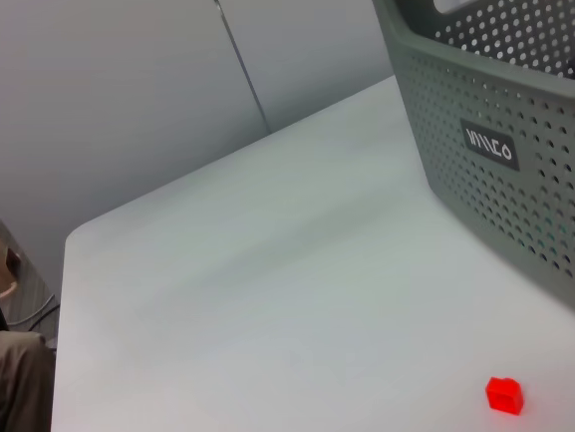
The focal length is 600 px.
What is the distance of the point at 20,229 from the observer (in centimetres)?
88.4

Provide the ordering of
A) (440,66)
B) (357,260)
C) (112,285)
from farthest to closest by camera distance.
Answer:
(112,285) → (357,260) → (440,66)

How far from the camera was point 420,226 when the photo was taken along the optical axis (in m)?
0.506

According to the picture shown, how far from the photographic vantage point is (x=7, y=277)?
2.522 meters

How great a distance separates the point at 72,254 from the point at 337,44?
1.483 ft

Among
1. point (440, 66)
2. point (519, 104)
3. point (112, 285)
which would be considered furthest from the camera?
point (112, 285)

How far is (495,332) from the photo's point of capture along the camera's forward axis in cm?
38.2

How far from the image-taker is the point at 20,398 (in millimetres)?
1094

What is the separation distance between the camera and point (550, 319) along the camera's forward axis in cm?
37.4

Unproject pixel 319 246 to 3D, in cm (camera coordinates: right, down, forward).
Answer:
(2.8, 2.8, 53.6)

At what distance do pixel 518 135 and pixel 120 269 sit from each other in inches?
17.65

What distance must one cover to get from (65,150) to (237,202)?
0.309 m

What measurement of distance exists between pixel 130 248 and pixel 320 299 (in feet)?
0.943

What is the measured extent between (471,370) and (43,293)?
2.266 m

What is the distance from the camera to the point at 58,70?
788 mm

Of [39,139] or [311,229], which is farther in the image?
[39,139]

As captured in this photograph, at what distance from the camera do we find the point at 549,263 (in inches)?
14.23

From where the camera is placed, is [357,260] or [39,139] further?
[39,139]

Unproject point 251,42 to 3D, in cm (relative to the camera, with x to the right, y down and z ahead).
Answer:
(-4.9, -23.6, 82.4)

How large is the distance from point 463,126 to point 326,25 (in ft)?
1.637

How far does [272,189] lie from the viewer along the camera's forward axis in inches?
26.35

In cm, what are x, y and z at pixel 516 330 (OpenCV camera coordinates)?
(14.2, 7.1, 37.6)
